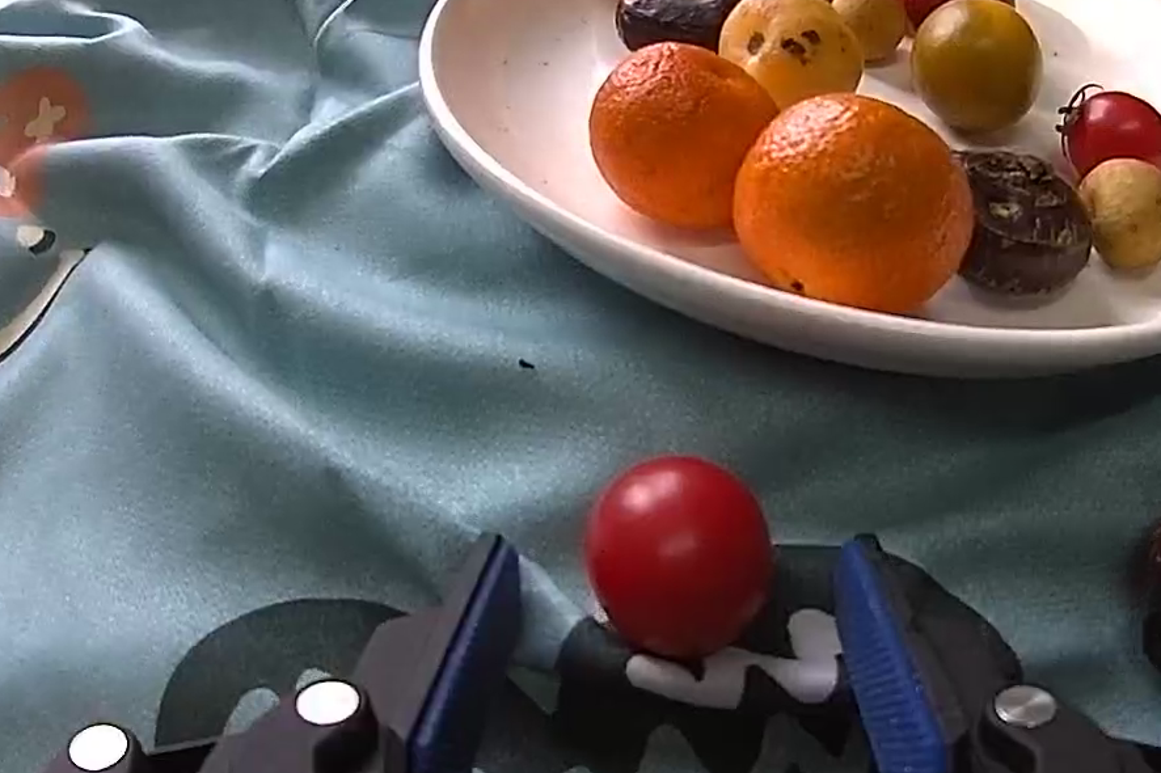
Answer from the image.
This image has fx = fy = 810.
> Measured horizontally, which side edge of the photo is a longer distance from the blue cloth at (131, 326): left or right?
right
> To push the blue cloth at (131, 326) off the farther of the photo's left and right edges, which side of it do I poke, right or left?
left
